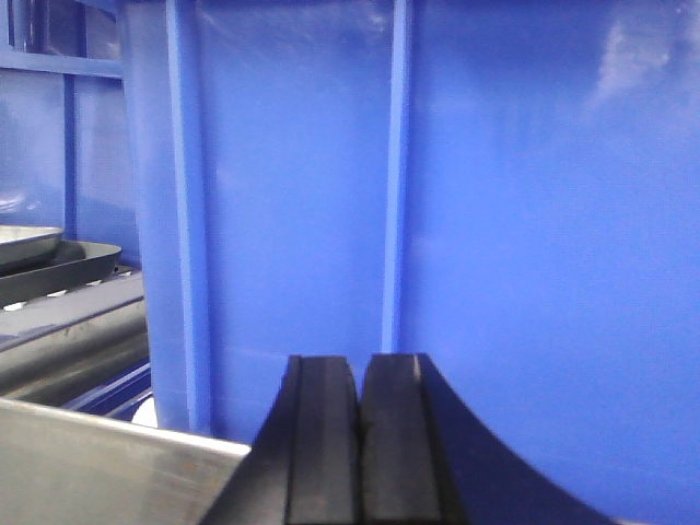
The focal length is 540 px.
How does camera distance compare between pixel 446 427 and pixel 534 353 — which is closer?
pixel 446 427

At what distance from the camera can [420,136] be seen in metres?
0.166

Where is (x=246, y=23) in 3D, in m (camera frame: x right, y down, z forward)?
(-0.033, -0.071, 0.174)

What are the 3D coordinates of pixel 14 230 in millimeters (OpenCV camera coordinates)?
(-306, -14, 496)

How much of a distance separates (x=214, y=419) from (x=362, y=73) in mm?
141

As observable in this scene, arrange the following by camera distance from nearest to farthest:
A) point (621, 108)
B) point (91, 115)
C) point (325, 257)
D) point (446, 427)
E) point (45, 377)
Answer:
point (446, 427), point (621, 108), point (325, 257), point (45, 377), point (91, 115)

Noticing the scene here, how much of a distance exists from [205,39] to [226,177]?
0.045 meters

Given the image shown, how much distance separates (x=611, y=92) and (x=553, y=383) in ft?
0.295

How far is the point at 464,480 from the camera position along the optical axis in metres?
0.071

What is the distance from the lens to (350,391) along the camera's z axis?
9.7cm

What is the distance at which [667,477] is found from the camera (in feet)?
0.561

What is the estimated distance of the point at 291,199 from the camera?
0.183 metres

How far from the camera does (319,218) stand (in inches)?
7.16

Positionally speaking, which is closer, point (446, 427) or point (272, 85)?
point (446, 427)

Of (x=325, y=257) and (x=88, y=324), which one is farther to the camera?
(x=88, y=324)

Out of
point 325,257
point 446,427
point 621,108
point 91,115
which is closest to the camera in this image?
point 446,427

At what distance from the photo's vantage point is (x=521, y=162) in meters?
0.160

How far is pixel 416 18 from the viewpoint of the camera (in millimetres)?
158

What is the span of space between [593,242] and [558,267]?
0.012 meters

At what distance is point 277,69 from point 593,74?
9.4 cm

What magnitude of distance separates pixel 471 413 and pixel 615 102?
0.349 ft

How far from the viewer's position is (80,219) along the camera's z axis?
49.1cm

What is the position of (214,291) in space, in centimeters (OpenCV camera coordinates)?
(-5.0, 1.7, 20.0)
